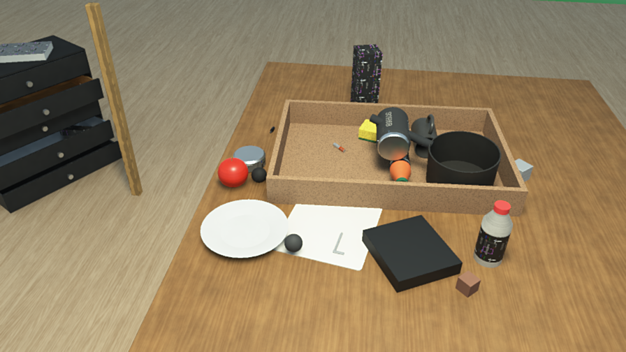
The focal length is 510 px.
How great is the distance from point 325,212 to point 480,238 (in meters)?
0.354

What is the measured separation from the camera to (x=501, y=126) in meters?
1.551

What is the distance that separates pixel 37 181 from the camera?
2455 mm

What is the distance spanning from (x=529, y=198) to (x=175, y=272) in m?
0.858

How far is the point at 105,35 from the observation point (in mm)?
2090

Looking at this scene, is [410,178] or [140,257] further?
[140,257]

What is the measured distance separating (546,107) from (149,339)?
137.9 cm

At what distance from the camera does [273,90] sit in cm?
173.3

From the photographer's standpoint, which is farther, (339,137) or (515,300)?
(339,137)

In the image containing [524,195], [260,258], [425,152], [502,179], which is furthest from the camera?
[425,152]

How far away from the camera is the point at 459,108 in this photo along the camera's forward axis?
1.484 metres

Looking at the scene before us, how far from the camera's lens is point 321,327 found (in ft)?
3.093

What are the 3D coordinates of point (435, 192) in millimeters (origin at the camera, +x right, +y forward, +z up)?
(283, 1183, -38)

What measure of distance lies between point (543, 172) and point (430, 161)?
13.71 inches

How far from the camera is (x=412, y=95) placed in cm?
171.5

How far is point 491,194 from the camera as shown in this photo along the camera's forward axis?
1175 mm

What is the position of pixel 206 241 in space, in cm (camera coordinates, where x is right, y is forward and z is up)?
(-22.9, 110.2, -14.1)
